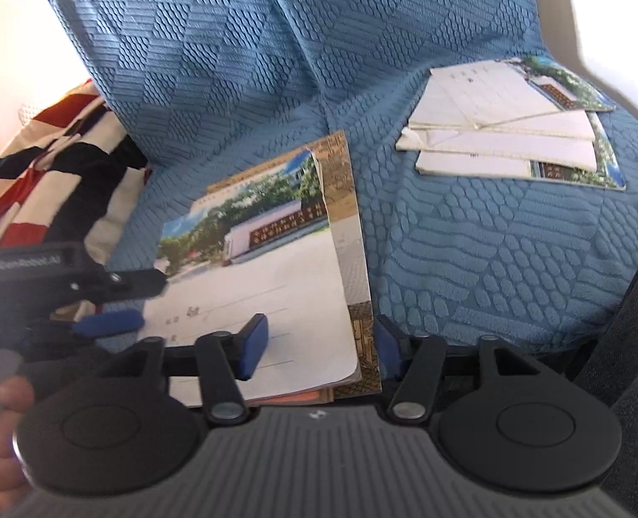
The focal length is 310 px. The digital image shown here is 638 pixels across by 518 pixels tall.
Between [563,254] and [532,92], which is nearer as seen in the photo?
[563,254]

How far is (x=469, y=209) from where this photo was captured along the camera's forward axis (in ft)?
0.654

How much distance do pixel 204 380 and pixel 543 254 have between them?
19.1 centimetres

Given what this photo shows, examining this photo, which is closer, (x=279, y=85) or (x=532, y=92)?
(x=532, y=92)

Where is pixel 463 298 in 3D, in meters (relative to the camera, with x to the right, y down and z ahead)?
(0.084, 0.024, 0.168)

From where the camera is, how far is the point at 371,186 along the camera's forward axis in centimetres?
25.5

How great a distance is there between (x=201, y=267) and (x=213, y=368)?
0.653 ft

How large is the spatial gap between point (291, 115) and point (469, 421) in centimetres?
43.3

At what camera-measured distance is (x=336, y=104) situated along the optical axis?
377 mm

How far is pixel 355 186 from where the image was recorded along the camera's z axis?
0.258 m

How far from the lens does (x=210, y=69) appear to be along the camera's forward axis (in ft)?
1.254

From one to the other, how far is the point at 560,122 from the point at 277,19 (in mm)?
355

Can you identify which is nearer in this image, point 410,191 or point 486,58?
point 410,191

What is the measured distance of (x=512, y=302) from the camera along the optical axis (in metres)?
0.152

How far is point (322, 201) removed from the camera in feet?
0.828

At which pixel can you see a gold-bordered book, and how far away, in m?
(348, 214), 0.235 m

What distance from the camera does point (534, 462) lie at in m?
0.036

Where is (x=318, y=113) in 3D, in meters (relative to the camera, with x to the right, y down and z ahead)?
(-0.001, -0.193, 0.381)
